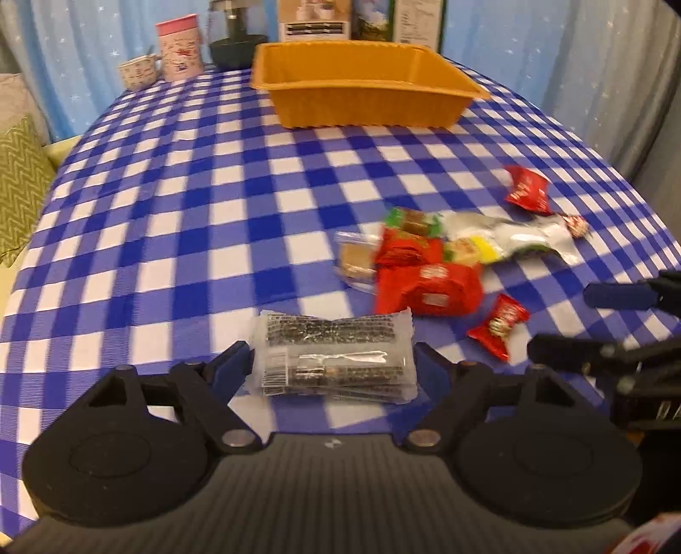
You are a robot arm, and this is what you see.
Q: The small cup at (138, 75) to the long silver pouch at (511, 237), how far (mm)?
A: 690 mm
Q: Judge whether the small red candy at (498, 326) lies more than 230 mm away from the camera.
A: no
Q: From the camera, how far is the large red pack at (428, 288) (mm)?
A: 169 mm
Q: I want to know how far the green-ended candy at (411, 220) is from the camera. (Unit: mm)
A: 220 mm
Q: What distance is the pink canister at (178, 53) from the camera at (mm)?
A: 461 mm
Q: How far is the spot at (501, 152) from me, looking through this camera (mm)?
A: 324 mm
